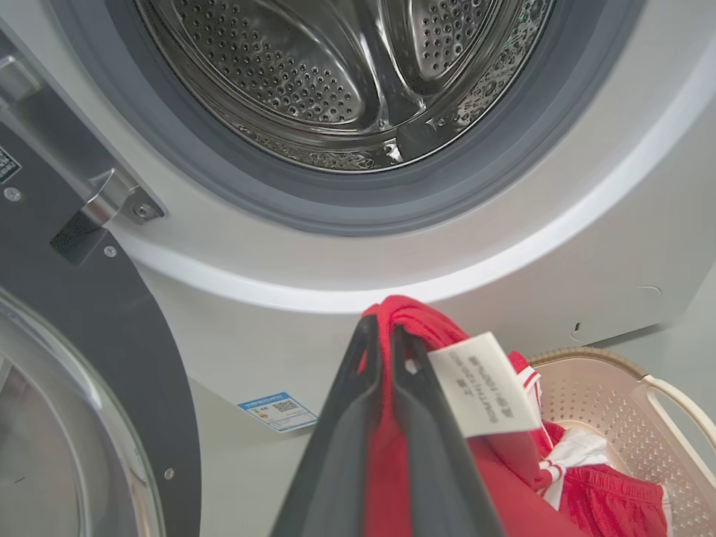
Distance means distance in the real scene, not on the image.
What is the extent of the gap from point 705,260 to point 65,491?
0.57 metres

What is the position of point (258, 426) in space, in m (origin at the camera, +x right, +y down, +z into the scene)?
(-0.148, 0.237, 0.554)

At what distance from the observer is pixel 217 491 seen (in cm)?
51.4

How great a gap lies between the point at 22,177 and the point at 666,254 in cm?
50.8

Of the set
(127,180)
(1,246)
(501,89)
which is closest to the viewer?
(1,246)

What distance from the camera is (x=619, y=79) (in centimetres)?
23.3

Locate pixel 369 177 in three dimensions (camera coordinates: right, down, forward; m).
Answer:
(0.011, -0.083, 0.336)

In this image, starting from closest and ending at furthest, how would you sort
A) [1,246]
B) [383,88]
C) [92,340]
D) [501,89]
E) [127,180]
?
[1,246] < [92,340] < [127,180] < [501,89] < [383,88]

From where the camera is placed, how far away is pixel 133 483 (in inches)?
5.81

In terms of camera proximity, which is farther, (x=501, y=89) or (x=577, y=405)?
(x=577, y=405)

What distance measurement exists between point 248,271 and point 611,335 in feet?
1.48

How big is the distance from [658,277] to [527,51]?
0.28 meters

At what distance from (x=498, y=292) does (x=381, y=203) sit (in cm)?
15.1

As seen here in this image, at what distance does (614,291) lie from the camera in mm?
379

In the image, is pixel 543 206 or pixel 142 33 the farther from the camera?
pixel 543 206

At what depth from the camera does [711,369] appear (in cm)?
41.3

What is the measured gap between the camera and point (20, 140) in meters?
0.18

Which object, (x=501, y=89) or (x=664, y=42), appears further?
(x=501, y=89)

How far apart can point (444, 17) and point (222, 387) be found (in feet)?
1.77

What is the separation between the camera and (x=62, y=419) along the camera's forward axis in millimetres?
171

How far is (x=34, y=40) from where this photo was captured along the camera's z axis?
0.604 feet

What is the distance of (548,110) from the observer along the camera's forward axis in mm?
244

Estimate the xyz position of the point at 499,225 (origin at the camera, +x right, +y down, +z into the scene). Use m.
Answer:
(0.125, -0.037, 0.316)
